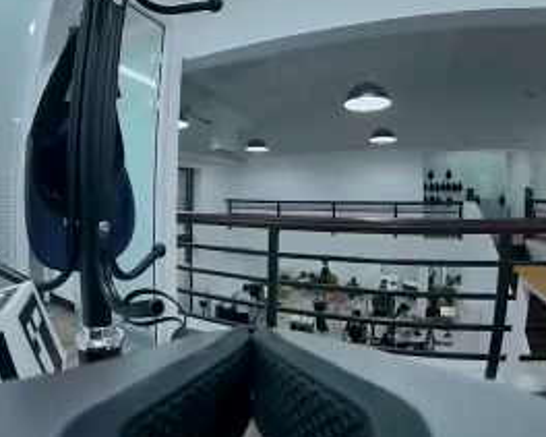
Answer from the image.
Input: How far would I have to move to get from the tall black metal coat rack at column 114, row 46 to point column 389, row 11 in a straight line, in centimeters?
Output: 184.6 cm
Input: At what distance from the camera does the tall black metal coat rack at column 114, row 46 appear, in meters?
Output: 0.273 m
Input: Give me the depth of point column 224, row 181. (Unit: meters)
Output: 4.822 m
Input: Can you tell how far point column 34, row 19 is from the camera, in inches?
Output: 40.8 in
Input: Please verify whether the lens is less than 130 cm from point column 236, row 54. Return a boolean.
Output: False
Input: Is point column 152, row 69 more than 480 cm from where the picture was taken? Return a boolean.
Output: False
